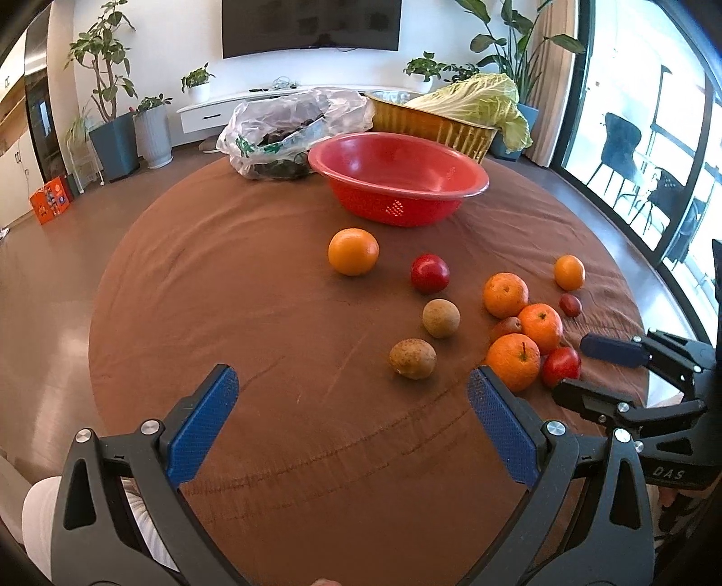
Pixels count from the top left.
The distance between the lens and the spot at pixel (163, 409) is 135 mm.
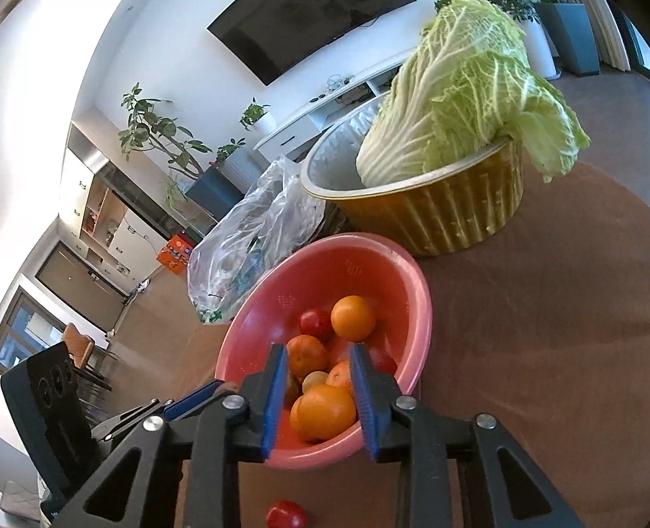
The distance between the lens and the spot at pixel (496, 123) is 119 mm.
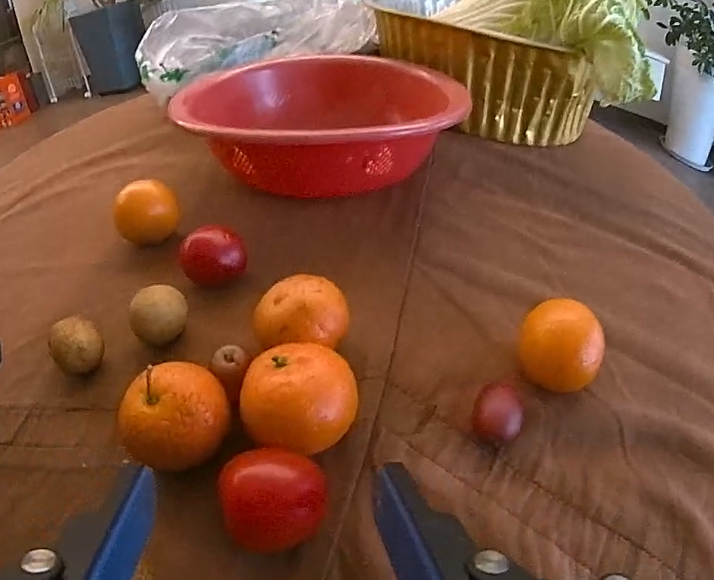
The distance between the lens and the spot at pixel (23, 199) is 308 mm.
